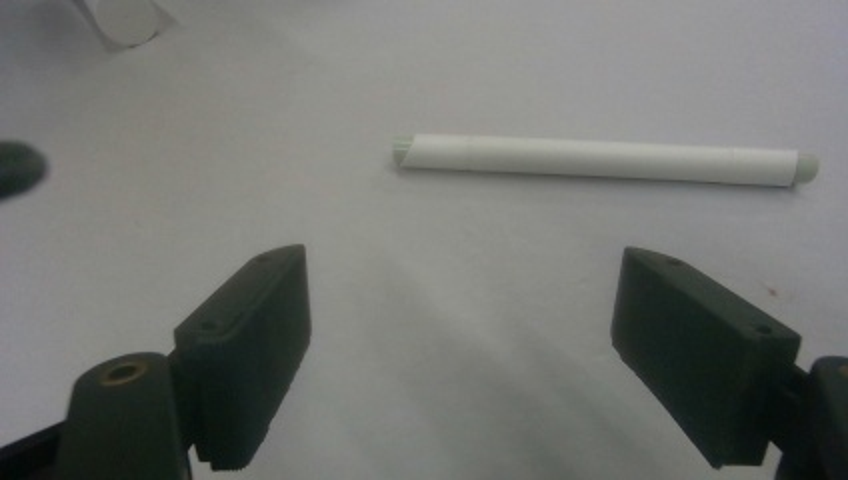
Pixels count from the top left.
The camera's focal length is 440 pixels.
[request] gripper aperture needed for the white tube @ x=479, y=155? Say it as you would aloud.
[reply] eleven millimetres
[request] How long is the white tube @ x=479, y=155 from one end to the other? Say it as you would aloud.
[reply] one hundred forty-six millimetres
